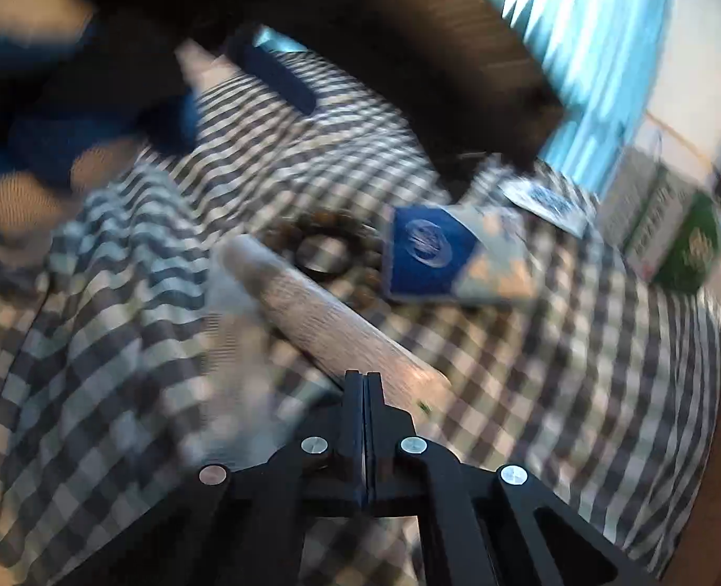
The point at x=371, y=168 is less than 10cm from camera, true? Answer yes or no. no
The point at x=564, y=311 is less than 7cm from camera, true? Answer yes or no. no
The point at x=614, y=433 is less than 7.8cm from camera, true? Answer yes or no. no
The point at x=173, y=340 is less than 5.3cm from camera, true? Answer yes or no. no
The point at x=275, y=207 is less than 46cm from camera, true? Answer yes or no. yes
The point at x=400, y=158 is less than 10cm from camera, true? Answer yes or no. no
